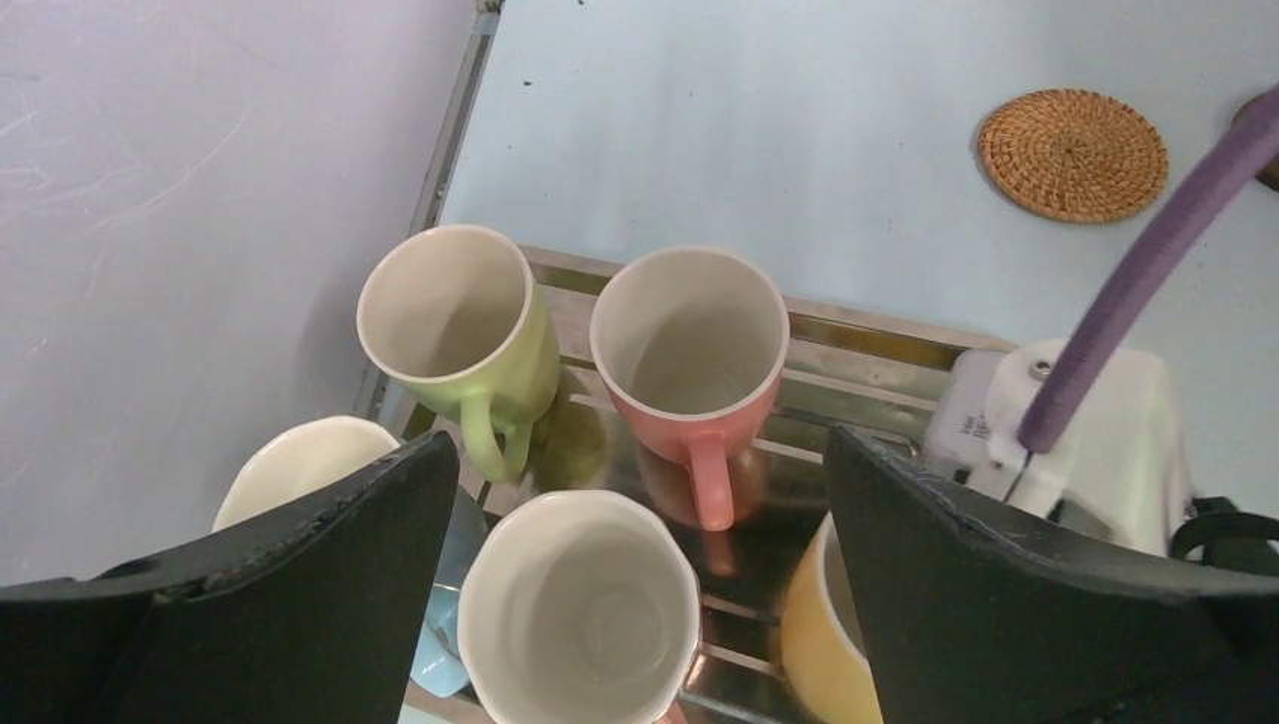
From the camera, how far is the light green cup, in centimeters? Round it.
35 centimeters

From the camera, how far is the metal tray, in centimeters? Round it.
36 centimeters

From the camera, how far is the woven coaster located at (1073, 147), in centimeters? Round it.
41 centimeters

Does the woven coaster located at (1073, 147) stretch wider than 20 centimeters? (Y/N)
N

